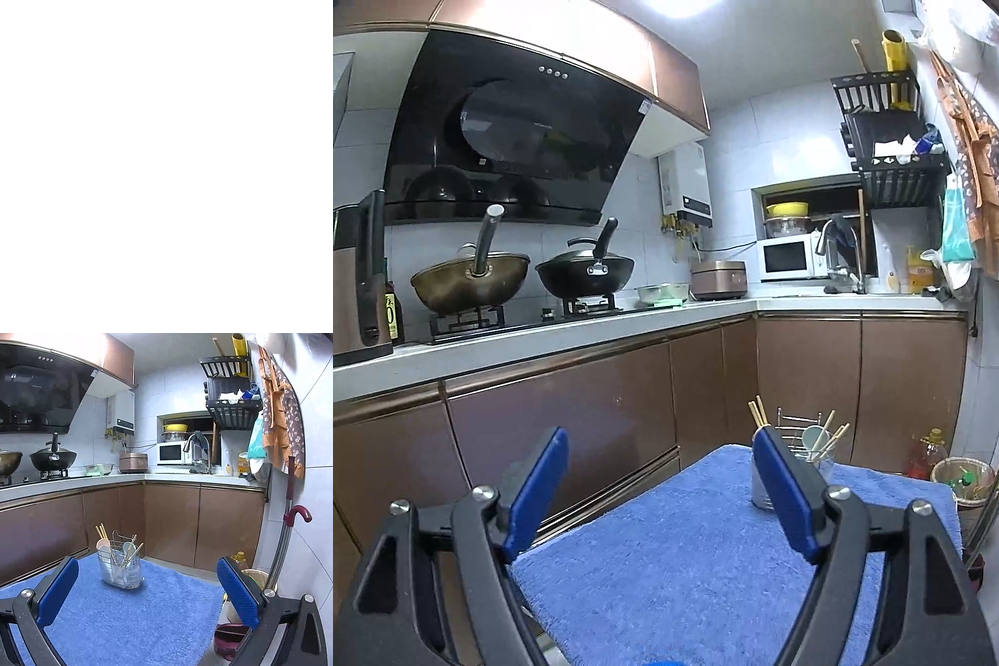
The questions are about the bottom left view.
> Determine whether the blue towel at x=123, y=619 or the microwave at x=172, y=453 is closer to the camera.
the blue towel
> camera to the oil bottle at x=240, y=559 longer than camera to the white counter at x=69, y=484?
yes
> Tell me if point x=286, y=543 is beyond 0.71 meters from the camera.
no
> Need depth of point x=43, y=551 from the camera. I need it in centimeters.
approximately 56.3 centimeters
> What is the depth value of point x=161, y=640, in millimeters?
approximately 282 millimeters
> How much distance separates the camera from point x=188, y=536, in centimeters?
approximately 121.0 centimeters
